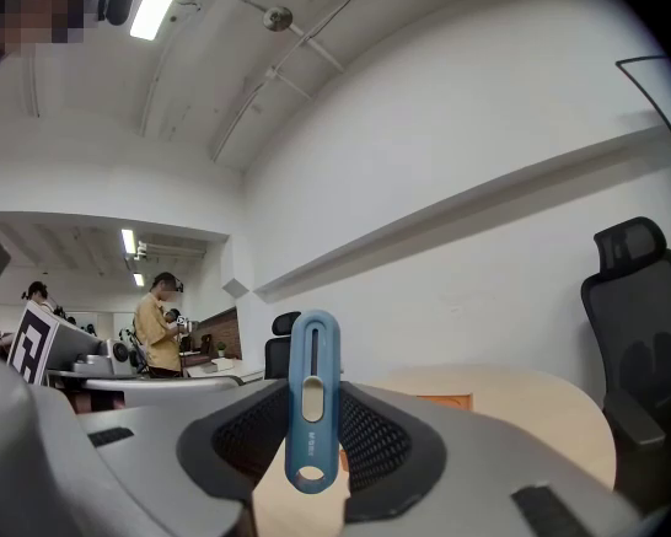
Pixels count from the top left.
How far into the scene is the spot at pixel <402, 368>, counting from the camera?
0.90 m
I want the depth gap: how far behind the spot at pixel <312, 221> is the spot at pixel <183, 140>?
0.29 m
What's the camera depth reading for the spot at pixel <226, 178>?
1.89 m
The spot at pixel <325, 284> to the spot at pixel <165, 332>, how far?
1.34 m
